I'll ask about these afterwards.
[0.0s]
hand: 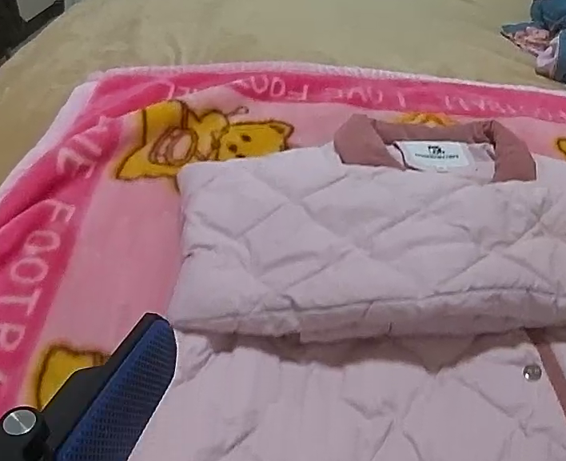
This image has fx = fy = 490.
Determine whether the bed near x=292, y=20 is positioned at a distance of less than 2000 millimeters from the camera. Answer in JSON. {"value": true}
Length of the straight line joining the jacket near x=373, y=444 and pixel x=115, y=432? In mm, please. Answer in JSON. {"value_mm": 234}
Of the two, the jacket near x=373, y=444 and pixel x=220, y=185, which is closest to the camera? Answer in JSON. {"value": "jacket near x=373, y=444"}
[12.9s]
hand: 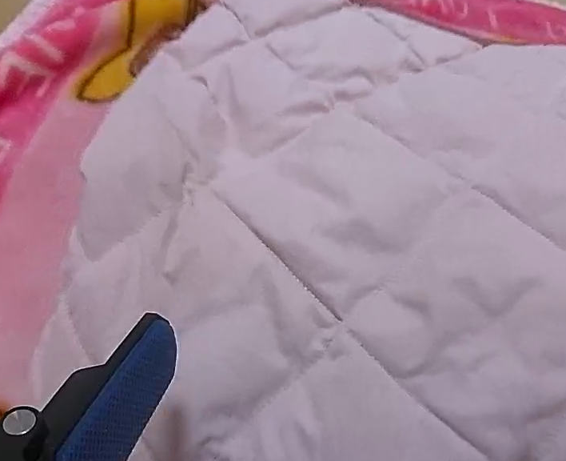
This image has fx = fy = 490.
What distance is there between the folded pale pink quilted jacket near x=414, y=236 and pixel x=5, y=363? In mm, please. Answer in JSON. {"value_mm": 209}
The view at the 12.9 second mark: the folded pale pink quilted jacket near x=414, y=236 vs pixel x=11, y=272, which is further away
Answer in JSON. {"value": "pixel x=11, y=272"}
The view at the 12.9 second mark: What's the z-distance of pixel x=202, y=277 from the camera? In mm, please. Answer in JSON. {"value_mm": 154}
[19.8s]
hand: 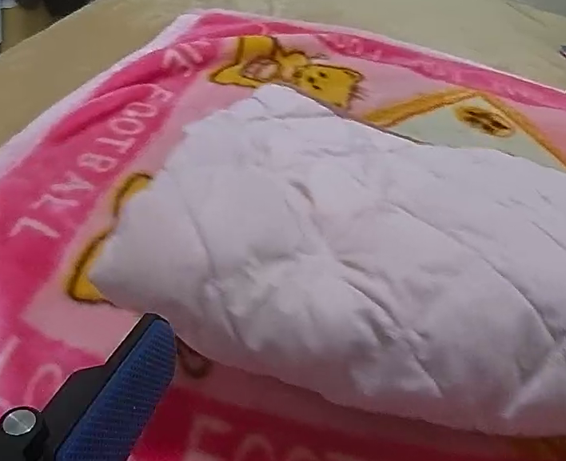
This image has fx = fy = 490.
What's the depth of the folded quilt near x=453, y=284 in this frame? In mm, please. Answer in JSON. {"value_mm": 258}
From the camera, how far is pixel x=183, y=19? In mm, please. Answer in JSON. {"value_mm": 826}
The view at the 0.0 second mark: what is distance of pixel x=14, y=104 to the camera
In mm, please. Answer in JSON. {"value_mm": 731}
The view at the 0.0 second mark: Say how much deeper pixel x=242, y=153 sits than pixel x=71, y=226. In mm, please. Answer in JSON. {"value_mm": 107}
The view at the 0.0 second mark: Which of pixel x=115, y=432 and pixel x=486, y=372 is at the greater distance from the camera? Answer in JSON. {"value": "pixel x=486, y=372"}
